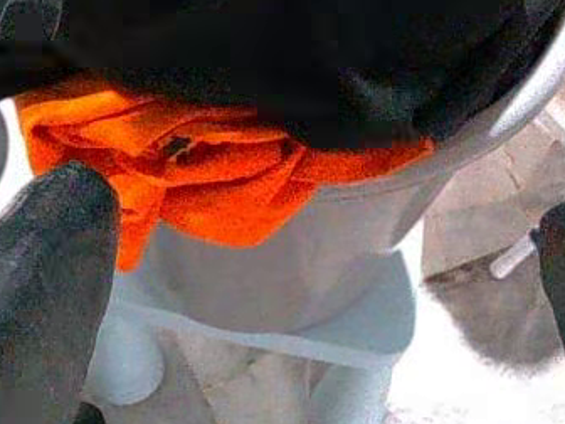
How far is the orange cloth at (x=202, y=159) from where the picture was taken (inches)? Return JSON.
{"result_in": 9.9}

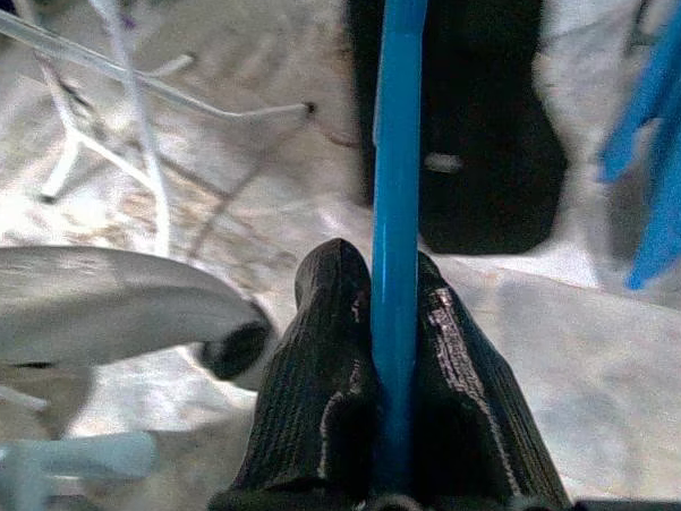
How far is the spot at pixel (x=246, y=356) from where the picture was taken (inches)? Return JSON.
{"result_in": 20.6}

